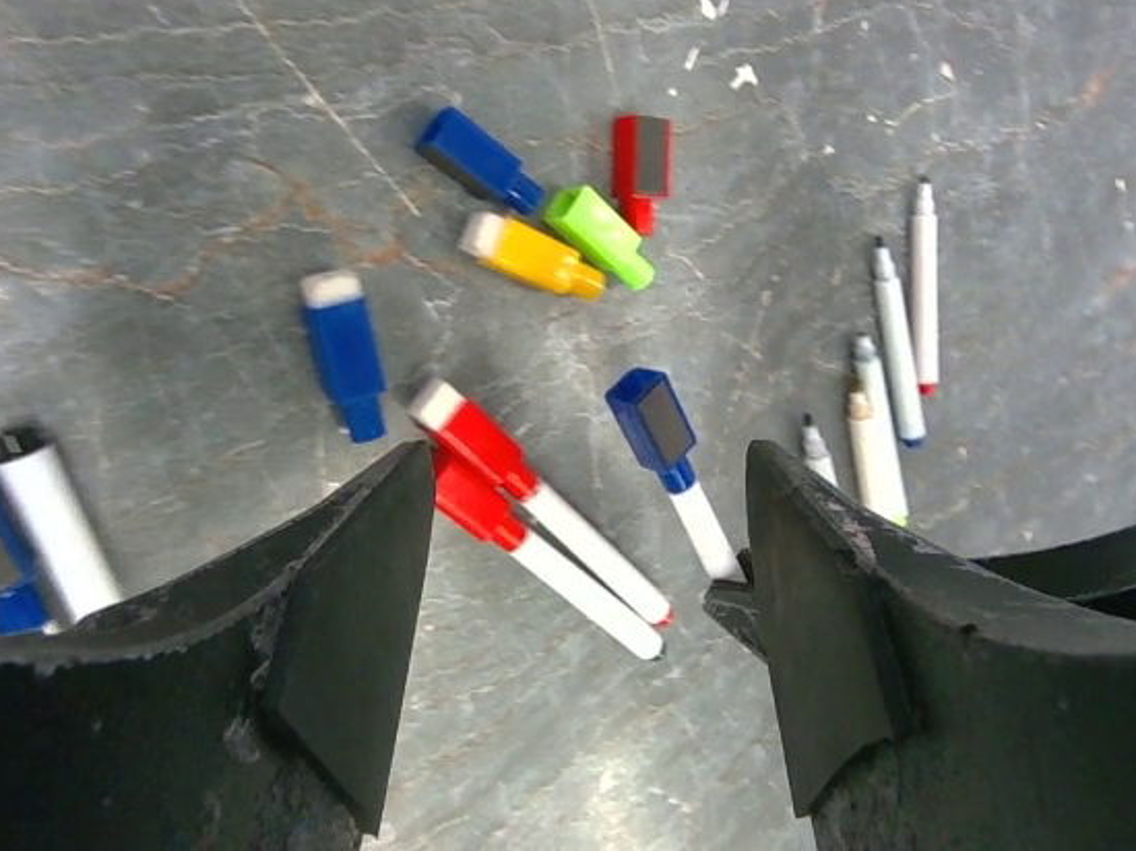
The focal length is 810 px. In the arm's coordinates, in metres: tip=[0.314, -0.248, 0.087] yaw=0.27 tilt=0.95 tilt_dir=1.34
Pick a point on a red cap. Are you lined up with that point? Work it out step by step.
Red cap: at (469, 500)
Going straight down, the gripper lands at: (446, 415)
Offset right in the image: about 0.005 m
Offset up in the image: about -0.023 m
Image right, in the arm's axes = (cos(yaw), sin(yaw)) = (cos(0.27), sin(0.27)) = (0.964, 0.267)
Image up, in the arm's axes = (-sin(yaw), cos(yaw)) = (-0.267, 0.964)
Move = offset right * image right + offset up * image up = 0.005 * (0.964, 0.267) + (-0.023) * (-0.267, 0.964) = (0.011, -0.021) m
New position = tip + move = (0.314, -0.248) + (0.011, -0.021) = (0.325, -0.269) m
Length of the move = sqrt(0.011^2 + (-0.021)^2) = 0.024 m
Lined up (within 0.02 m)? 0.024 >= 0.02, so no
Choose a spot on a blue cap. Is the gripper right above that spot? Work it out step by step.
Blue cap: at (455, 143)
Going straight down, the gripper lands at: (446, 415)
Offset right in the image: about 0.002 m
Offset up in the image: about 0.066 m
Image right, in the arm's axes = (cos(yaw), sin(yaw)) = (cos(0.27), sin(0.27)) = (0.964, 0.267)
Image up, in the arm's axes = (-sin(yaw), cos(yaw)) = (-0.267, 0.964)
Move = offset right * image right + offset up * image up = 0.002 * (0.964, 0.267) + 0.066 * (-0.267, 0.964) = (-0.016, 0.064) m
New position = tip + move = (0.314, -0.248) + (-0.016, 0.064) = (0.298, -0.184) m
Length of the move = sqrt((-0.016)^2 + 0.064^2) = 0.066 m
Lined up (within 0.02 m)? 0.066 >= 0.02, so no
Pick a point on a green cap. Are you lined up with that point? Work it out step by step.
Green cap: at (579, 211)
Going straight down, the gripper lands at: (446, 415)
Offset right in the image: about 0.037 m
Offset up in the image: about 0.051 m
Image right, in the arm's axes = (cos(yaw), sin(yaw)) = (cos(0.27), sin(0.27)) = (0.964, 0.267)
Image up, in the arm's axes = (-sin(yaw), cos(yaw)) = (-0.267, 0.964)
Move = offset right * image right + offset up * image up = 0.037 * (0.964, 0.267) + 0.051 * (-0.267, 0.964) = (0.022, 0.059) m
New position = tip + move = (0.314, -0.248) + (0.022, 0.059) = (0.336, -0.189) m
Length of the move = sqrt(0.022^2 + 0.059^2) = 0.063 m
Lined up (within 0.02 m)? 0.063 >= 0.02, so no
